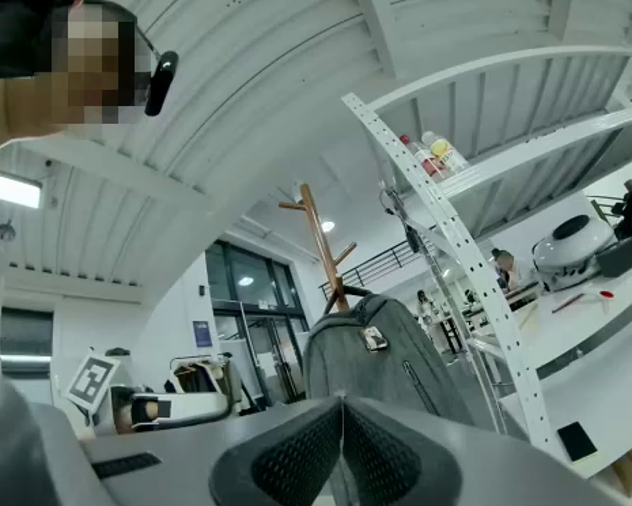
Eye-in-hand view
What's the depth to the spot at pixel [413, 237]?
Approximately 104.2cm.
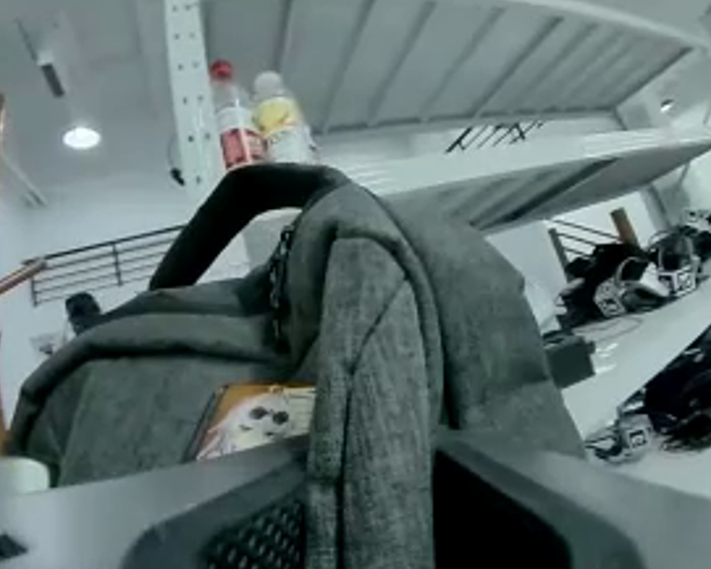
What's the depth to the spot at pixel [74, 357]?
Approximately 17.5cm.
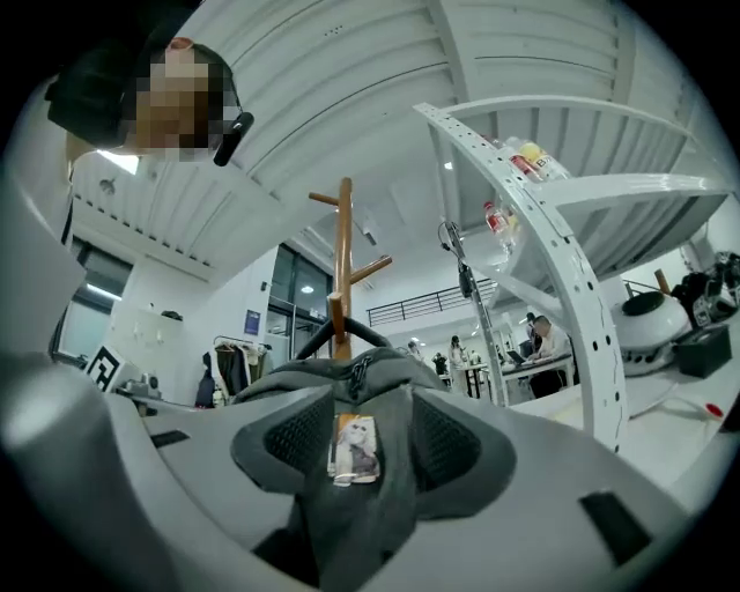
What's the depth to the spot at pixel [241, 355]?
Approximately 230.6cm.
